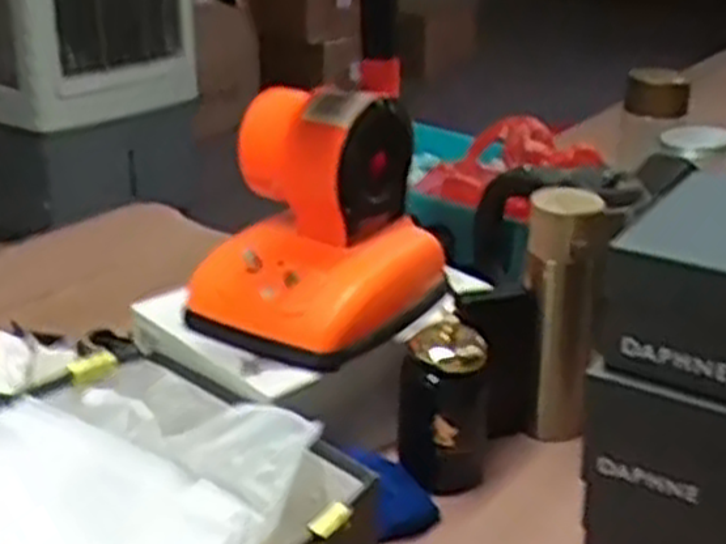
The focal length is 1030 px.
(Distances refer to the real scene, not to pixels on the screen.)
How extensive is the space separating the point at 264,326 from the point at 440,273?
186 millimetres

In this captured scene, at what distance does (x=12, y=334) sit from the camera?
1044 mm

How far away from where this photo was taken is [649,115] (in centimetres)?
124.3

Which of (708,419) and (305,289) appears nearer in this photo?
(708,419)

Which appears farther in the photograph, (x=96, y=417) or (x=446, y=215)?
(x=446, y=215)

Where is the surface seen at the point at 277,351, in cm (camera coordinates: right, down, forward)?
(-7.3, 6.8, 89.2)

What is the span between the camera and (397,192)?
954 mm

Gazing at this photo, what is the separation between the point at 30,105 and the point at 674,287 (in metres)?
2.266

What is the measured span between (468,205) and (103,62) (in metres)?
1.933

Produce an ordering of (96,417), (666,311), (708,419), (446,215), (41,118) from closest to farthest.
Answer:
(708,419) < (666,311) < (96,417) < (446,215) < (41,118)

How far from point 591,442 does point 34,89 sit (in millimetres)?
2237

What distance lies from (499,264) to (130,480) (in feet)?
1.518

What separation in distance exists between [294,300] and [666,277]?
12.55 inches

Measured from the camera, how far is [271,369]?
88.2cm

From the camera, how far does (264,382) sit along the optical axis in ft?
2.873

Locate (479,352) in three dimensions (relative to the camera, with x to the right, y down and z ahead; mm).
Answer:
(98, 68, 860)

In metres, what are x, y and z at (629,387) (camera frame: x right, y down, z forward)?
(0.186, 0.081, 0.710)

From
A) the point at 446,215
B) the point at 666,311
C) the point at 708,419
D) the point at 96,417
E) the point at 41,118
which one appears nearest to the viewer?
the point at 708,419

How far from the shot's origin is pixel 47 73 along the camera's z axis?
8.714 ft

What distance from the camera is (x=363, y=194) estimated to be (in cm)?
90.7

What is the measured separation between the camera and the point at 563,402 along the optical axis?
0.948 m

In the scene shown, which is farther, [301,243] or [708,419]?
[301,243]

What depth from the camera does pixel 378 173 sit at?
934 millimetres
